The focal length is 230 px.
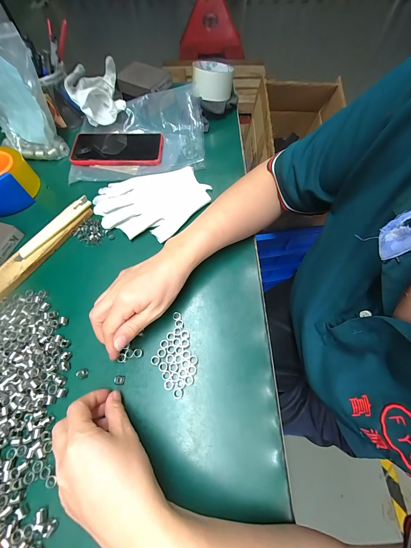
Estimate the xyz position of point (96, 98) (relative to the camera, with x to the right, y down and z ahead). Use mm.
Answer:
(-208, -334, 441)

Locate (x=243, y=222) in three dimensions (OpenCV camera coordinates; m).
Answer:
(0.052, -0.071, 0.318)

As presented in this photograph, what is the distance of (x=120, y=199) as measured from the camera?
38.0cm

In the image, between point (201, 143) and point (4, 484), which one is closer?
point (4, 484)

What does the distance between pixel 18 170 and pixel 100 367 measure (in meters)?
0.359

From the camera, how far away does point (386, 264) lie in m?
0.172

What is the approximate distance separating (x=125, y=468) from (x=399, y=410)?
8.71 inches

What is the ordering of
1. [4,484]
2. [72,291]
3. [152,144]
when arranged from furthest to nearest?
1. [152,144]
2. [72,291]
3. [4,484]

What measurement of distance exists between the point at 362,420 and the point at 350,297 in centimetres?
10.8

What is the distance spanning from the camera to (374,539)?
70.1 centimetres

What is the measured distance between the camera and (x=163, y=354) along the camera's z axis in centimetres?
27.9

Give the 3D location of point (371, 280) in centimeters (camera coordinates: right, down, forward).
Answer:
(14.7, 0.5, 20.5)

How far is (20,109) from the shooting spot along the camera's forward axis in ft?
1.340

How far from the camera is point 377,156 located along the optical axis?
0.196 meters

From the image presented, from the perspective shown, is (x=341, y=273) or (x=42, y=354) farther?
(x=42, y=354)

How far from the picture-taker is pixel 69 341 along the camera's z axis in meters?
0.295

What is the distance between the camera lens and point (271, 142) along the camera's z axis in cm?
50.8

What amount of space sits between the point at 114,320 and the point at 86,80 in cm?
48.6

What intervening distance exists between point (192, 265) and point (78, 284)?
174 millimetres

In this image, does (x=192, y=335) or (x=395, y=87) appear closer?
(x=395, y=87)

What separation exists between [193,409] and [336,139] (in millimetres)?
319

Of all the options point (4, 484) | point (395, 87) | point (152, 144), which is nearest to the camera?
point (395, 87)

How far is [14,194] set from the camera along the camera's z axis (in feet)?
1.212
